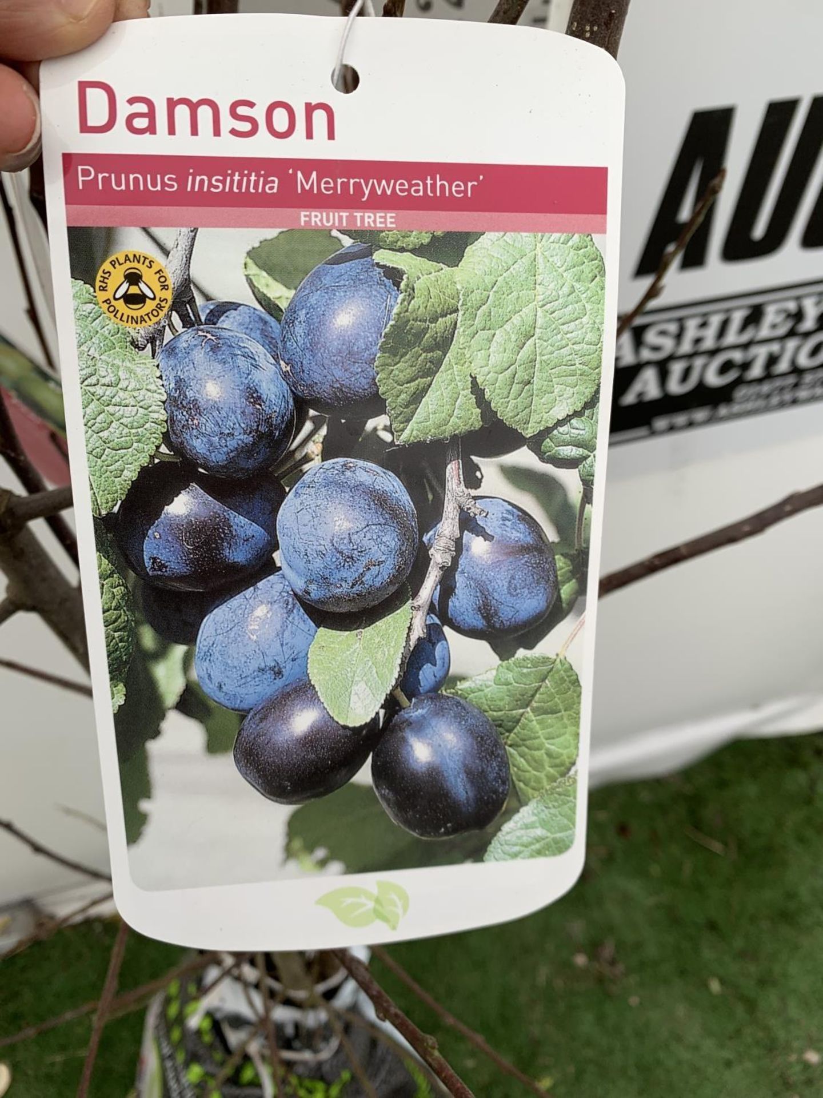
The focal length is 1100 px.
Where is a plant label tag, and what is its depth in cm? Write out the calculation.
Position in the image: (338, 464)
Edge pixels: (331, 22), (338, 945)
Size in pixels = √((338 - 331)² + (945 - 22)²) = 923 px
Real size ≈ 13.9 cm
Distance = focal length · real size / size in pixels = 1100 · 13.9 / 923 = 16.6 cm
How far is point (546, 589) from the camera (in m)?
0.180
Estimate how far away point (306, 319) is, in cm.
16.1
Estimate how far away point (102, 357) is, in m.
0.159
